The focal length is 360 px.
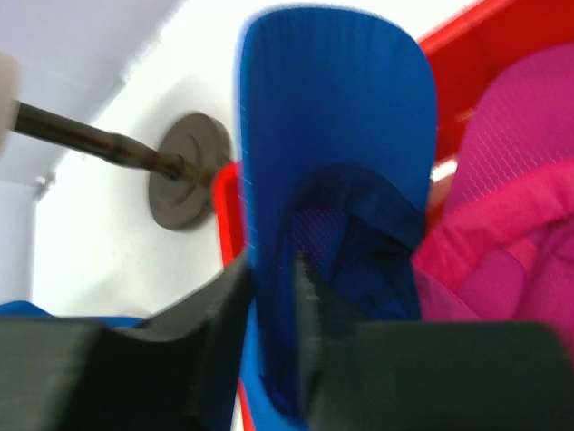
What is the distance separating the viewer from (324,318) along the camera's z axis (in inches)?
3.18

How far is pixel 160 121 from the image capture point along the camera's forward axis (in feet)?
1.79

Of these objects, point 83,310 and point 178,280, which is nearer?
point 178,280

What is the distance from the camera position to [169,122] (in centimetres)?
52.8

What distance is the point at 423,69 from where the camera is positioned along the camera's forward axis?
0.18 m

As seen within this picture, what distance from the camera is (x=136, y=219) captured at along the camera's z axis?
21.25 inches

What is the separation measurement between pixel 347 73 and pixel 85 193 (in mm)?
669

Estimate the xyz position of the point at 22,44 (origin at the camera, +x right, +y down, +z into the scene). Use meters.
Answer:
(-0.448, -0.290, 0.601)

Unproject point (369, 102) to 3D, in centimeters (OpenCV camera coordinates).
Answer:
(4.1, -5.6, 17.8)

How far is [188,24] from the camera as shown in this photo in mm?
545

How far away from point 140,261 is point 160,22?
42.0 centimetres

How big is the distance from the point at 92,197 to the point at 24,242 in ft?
1.13

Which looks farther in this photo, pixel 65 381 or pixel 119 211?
pixel 119 211

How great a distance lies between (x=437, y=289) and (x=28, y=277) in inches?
37.65

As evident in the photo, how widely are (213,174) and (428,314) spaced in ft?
0.97

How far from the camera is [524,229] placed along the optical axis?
186 mm

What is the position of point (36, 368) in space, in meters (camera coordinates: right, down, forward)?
(-0.022, 0.014, 0.031)

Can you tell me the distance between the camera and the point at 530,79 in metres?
0.20

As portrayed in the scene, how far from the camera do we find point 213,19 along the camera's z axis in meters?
0.50

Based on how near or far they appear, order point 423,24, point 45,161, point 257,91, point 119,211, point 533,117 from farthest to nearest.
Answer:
point 45,161
point 119,211
point 423,24
point 533,117
point 257,91

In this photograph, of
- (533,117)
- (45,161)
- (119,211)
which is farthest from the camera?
(45,161)

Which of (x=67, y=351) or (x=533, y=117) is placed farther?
(x=533, y=117)

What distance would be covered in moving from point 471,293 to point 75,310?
658 millimetres
